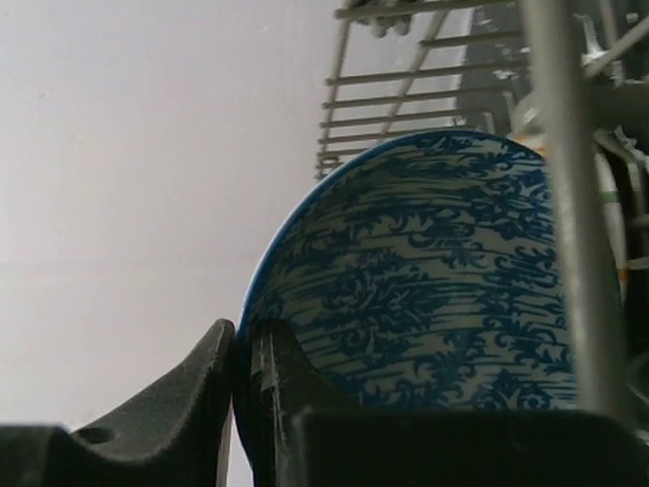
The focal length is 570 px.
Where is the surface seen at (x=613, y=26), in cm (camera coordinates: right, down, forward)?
(10.0, -7.5, 20.6)

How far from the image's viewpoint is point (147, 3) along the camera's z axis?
1.126ft

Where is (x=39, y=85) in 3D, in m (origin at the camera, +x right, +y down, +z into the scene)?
(-0.201, -0.112, 0.385)

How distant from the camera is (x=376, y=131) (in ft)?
1.435

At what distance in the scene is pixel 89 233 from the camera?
519 mm

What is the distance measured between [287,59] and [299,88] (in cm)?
2.5

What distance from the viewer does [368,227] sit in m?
0.161

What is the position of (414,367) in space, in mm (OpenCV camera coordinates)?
(27, 37, 170)

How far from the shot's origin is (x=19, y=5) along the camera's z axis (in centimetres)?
33.7

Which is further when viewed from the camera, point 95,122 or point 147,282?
point 147,282

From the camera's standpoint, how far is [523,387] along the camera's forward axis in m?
0.175

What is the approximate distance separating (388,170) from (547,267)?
6.1cm

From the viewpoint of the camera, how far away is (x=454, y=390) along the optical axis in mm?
172

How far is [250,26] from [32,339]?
1.709 feet

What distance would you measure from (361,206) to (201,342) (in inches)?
2.32

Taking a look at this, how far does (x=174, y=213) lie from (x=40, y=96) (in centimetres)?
15.1

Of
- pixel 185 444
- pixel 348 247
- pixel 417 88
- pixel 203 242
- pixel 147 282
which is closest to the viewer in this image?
pixel 185 444

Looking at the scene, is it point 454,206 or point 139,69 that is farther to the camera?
point 139,69

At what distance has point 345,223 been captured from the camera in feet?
0.517

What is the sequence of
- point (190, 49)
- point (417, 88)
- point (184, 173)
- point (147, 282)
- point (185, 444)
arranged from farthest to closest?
point (147, 282) → point (184, 173) → point (417, 88) → point (190, 49) → point (185, 444)

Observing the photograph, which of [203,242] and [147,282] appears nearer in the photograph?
[203,242]

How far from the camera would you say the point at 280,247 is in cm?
14.4

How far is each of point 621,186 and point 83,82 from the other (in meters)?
0.339
